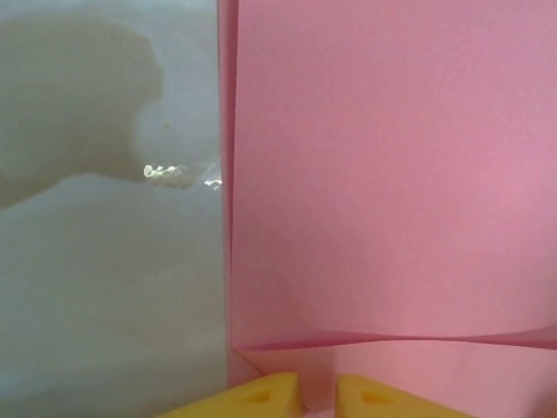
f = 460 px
<question>How far forward must the end effector still travel before its fingertips come level with the paper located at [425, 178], in centimeters? Format: JSON</question>
<answer>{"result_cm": 2.6}</answer>
<question>Is the paper on the gripper's line, within 2 cm? Format: JSON</question>
<answer>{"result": false}</answer>
